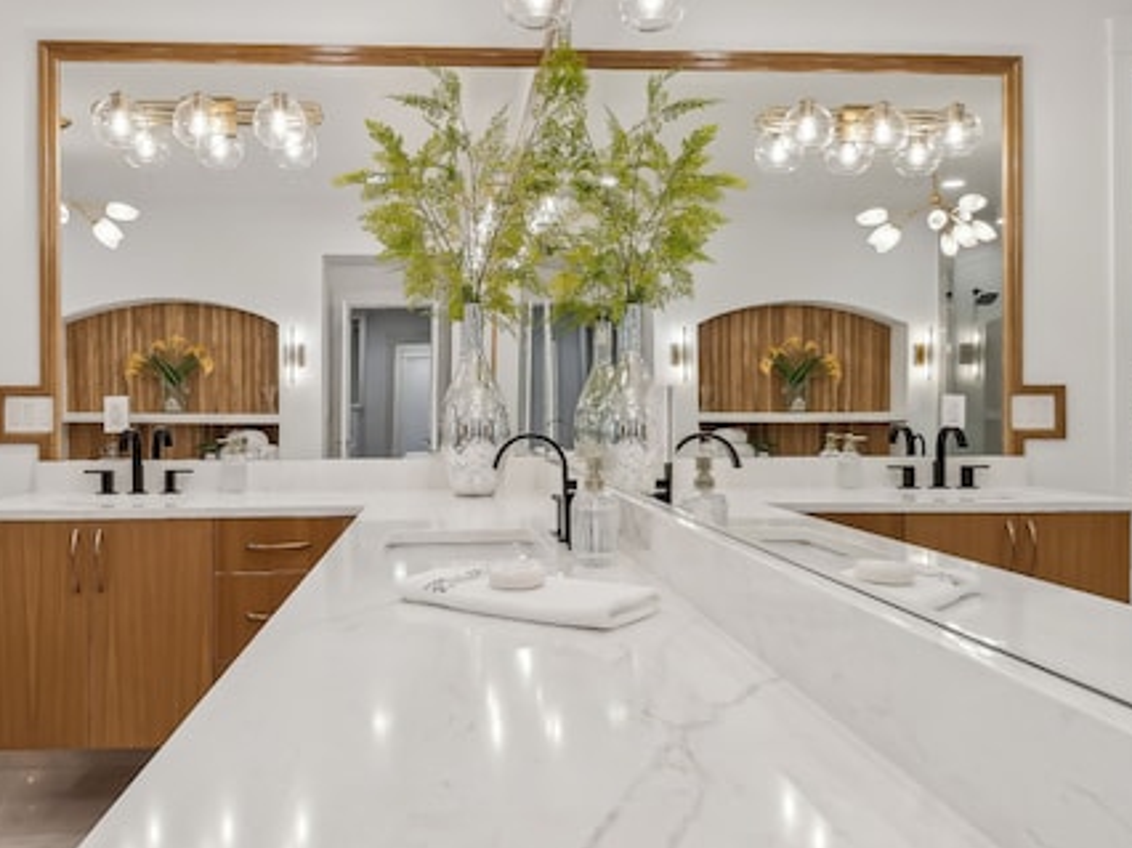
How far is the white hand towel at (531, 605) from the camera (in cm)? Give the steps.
Opposite edges: (403, 582), (655, 611)
Real span ≈ 31.6 cm
Apparent span = √((655 - 403)² + (611 - 582)²) = 254 px
Focal length ≈ 900 px
Depth = focal length · real span / apparent span = 900 · 31.6 / 254 = 112.0 cm
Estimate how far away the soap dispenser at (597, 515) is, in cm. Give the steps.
Opposite edges: (594, 450), (588, 566)
Real span ≈ 19.3 cm
Apparent span = √((594 - 588)² + (566 - 450)²) = 116 px
Depth = focal length · real span / apparent span = 900 · 19.3 / 116 = 149.7 cm
